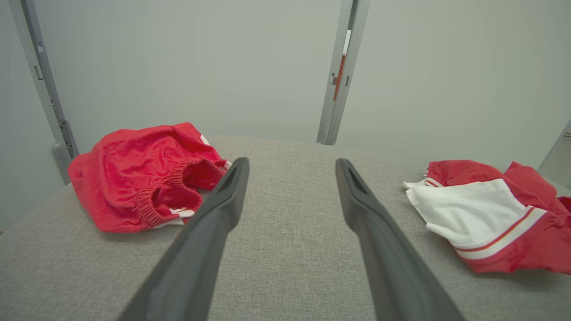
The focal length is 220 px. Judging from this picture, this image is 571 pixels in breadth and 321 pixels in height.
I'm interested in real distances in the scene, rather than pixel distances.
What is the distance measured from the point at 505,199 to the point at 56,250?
53.5cm

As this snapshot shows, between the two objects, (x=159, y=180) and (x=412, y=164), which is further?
(x=412, y=164)

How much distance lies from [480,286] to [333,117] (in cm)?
65.5

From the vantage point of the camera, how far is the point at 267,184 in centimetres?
34.9

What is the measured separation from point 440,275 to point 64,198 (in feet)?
1.639

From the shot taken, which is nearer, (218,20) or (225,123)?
(218,20)

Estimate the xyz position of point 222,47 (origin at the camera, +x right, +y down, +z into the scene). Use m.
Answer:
(-0.207, -0.349, 0.710)

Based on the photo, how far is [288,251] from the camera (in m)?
0.249

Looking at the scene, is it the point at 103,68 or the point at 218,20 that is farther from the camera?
the point at 103,68

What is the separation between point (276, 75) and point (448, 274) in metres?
0.688

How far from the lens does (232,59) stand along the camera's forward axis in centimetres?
72.7

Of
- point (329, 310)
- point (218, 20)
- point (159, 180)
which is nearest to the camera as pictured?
point (329, 310)

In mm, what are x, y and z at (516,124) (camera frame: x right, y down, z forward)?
(926, -117, 825)

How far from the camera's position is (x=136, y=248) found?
0.232 metres

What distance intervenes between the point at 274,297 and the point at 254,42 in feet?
2.335

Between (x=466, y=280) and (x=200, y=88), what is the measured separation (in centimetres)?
82.7

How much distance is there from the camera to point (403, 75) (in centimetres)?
74.9

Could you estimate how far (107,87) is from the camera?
0.763 metres

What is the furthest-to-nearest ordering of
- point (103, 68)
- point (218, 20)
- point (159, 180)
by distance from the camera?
point (103, 68)
point (218, 20)
point (159, 180)

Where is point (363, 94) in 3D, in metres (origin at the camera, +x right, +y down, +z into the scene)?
(0.283, -0.214, 0.780)

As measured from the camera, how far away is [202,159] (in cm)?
27.5

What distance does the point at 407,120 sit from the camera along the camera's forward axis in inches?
32.36

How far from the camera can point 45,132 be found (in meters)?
0.585
